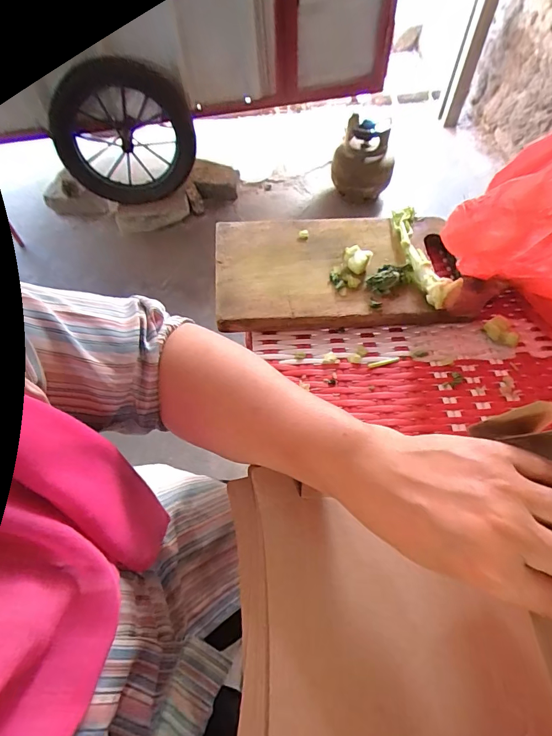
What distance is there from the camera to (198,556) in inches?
17.80

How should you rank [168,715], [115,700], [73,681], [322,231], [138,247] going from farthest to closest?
[138,247] → [322,231] → [168,715] → [115,700] → [73,681]

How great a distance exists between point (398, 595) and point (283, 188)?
1716 mm

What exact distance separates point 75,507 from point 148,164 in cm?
151.1

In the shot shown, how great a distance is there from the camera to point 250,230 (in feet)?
1.48

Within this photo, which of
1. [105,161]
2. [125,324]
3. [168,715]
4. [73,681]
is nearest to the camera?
[73,681]

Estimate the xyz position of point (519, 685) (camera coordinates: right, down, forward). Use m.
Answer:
(0.144, 0.188, 0.245)

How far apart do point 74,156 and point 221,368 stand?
148.2cm

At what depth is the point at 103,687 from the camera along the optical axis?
0.24m

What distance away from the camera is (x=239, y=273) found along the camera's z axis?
416 mm

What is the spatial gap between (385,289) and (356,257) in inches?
1.68

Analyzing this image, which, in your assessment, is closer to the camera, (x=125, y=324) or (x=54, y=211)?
(x=125, y=324)

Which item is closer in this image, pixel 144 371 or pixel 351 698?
pixel 351 698

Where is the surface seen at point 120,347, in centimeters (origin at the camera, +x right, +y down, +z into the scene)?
(-11.6, -1.5, 30.8)

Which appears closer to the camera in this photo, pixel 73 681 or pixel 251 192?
pixel 73 681

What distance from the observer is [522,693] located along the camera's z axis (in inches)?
9.55

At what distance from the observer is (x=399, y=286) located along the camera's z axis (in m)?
0.40

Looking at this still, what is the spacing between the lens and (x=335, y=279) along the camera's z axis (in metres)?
0.41

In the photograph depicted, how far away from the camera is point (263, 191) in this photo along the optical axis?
172.9 cm

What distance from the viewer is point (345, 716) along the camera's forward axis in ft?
0.76

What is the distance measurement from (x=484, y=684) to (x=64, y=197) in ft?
5.94

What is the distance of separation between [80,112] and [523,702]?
1641 mm

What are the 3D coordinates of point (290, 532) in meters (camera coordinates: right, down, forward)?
(0.010, 0.113, 0.283)
